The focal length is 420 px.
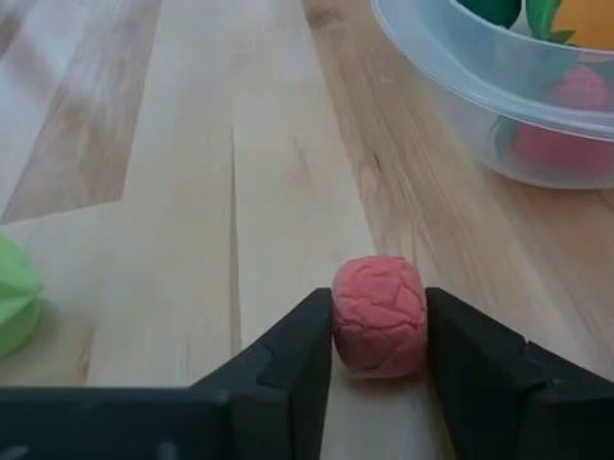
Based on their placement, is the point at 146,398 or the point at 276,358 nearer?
the point at 146,398

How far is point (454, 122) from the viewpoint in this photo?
6.19 inches

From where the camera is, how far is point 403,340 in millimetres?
90

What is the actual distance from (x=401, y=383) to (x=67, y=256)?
119 mm

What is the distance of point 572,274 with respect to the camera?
114 millimetres

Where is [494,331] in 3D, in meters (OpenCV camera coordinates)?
(0.036, 0.019, 0.076)

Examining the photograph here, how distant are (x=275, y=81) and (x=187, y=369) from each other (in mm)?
138

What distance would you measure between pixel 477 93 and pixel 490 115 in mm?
16

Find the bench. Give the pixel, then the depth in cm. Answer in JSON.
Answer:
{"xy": [160, 192], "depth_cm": 16.2}

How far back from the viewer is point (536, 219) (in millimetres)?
128

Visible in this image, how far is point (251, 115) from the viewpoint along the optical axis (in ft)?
0.606

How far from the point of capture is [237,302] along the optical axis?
0.415ft

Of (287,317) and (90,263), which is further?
(90,263)

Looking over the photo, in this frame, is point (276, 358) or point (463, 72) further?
point (463, 72)

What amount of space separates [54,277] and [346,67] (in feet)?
0.490

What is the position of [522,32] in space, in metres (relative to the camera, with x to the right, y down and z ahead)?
(0.089, -0.082, 0.165)

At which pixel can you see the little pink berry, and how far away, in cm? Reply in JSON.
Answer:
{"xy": [376, 314], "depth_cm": 9.1}

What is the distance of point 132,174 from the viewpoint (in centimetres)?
17.1

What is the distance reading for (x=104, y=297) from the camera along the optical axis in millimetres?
136
